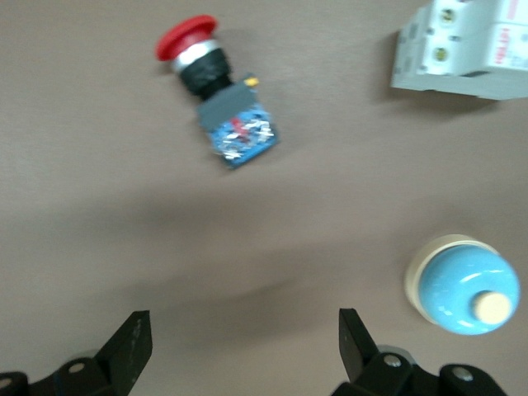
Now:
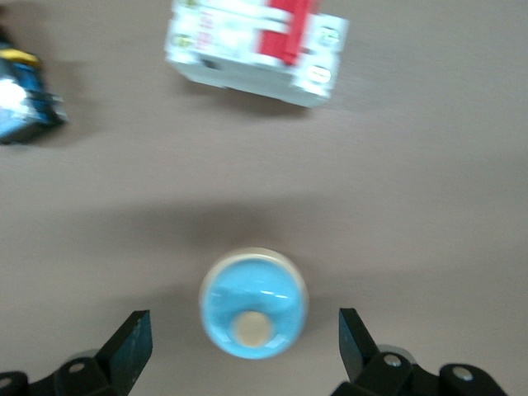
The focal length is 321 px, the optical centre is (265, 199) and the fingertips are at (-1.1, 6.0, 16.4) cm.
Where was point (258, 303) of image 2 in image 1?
[493, 283]
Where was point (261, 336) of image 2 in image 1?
[503, 312]
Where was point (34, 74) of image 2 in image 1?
[257, 97]
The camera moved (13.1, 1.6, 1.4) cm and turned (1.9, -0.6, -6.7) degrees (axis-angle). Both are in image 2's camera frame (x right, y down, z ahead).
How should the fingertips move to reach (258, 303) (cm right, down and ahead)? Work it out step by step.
In image 1: (493, 283)
Lens distortion: small
Without the rotation = (493, 283) rotated by (-1.9, 0.6, 6.7) degrees = (488, 322)
Parallax in x = 488 - 258 = 230 px
Pixels from centre = 488 - 265 = 223 px
Depth = (focal length * move right - pixels from centre * move ahead) / parallax = (321 * 13.1 - 223 * 1.4) / 230 = (4205.1 - 312.2) / 230 = 3892.9 / 230 = 16.9 cm
Right of the camera = (x - centre x) * depth / focal length = (258 - 265) * 16.9 / 321 = -0.4 cm
Down from the camera = (y - centre y) * depth / focal length = (303 - 199) * 16.9 / 321 = 5.5 cm
Offset = (right, down, depth) - fingertips = (-0.4, 5.5, 16.9) - (-1.1, 6.0, 16.4) = (0.7, -0.5, 0.5) cm
Between the fingers? maybe
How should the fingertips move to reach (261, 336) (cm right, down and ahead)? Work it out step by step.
In image 1: (503, 312)
Lens distortion: small
Without the rotation = (503, 312) rotated by (-1.9, 0.6, 6.7) degrees = (496, 353)
Parallax in x = 496 - 261 = 235 px
Pixels from centre = 496 - 265 = 231 px
Depth = (focal length * move right - pixels from centre * move ahead) / parallax = (321 * 13.1 - 231 * 1.4) / 235 = (4205.1 - 323.4) / 235 = 3881.7 / 235 = 16.5 cm
Right of the camera = (x - centre x) * depth / focal length = (261 - 265) * 16.5 / 321 = -0.2 cm
Down from the camera = (y - centre y) * depth / focal length = (336 - 199) * 16.5 / 321 = 7.0 cm
Offset = (right, down, depth) - fingertips = (-0.2, 7.0, 16.5) - (-1.1, 6.0, 16.4) = (0.9, 1.0, 0.1) cm
Between the fingers? maybe
